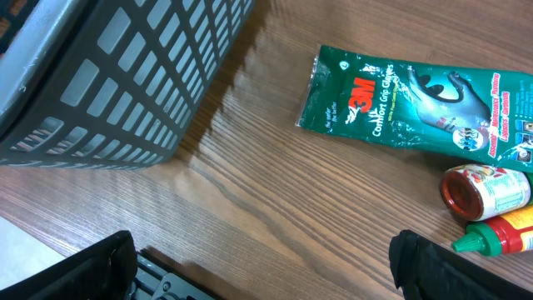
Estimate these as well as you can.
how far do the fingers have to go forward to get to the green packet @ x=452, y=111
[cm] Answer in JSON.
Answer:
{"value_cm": 25.9}
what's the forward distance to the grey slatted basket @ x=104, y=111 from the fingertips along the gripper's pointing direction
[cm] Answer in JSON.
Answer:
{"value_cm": 10.6}
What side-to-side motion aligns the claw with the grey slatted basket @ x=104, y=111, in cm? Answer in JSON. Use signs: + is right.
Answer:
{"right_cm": -11.0}
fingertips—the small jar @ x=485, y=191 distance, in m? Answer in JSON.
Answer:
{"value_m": 0.319}
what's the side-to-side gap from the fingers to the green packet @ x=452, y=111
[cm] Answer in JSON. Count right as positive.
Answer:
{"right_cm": 23.7}
